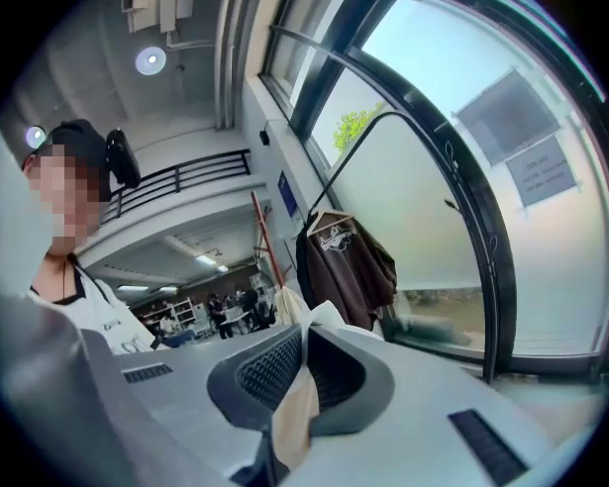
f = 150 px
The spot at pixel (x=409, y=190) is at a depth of 2.6 feet.
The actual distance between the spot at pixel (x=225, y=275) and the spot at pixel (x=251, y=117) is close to 14.6 feet.
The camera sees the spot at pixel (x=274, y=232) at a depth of 9.1 feet.
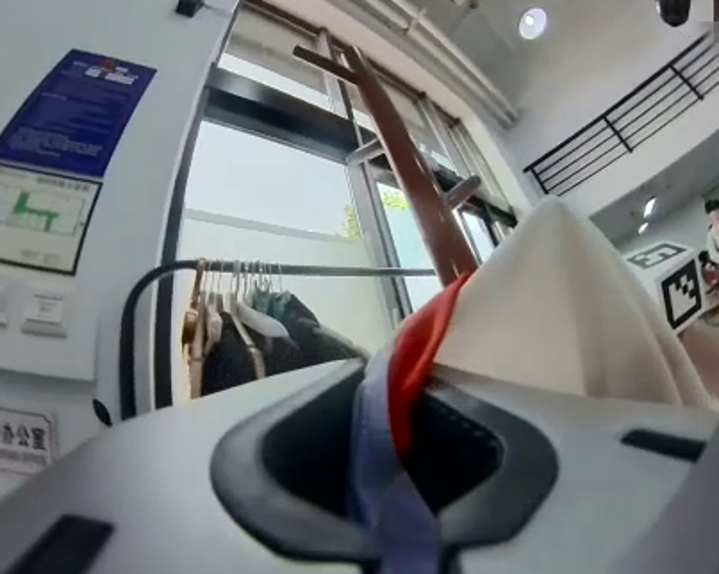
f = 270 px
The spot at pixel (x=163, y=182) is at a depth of 1.7 feet.
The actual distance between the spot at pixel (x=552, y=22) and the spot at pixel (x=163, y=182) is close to 21.6 feet.
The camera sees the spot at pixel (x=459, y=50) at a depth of 8.7 feet.
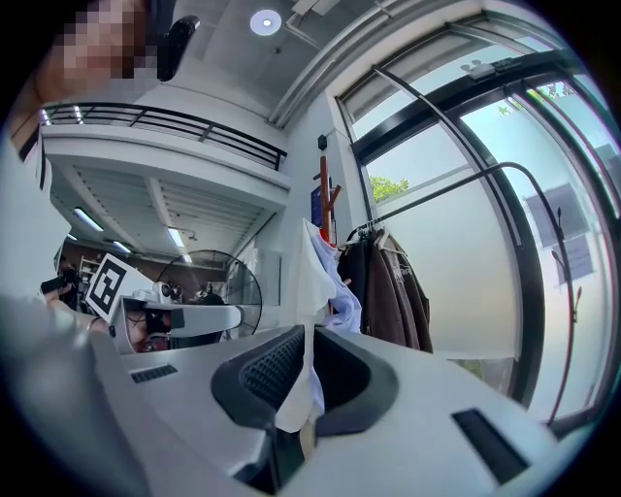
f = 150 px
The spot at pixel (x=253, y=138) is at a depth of 6.9 feet.
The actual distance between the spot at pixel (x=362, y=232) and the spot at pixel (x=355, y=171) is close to 3.1 feet.
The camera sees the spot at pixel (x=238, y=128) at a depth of 6.8 feet.
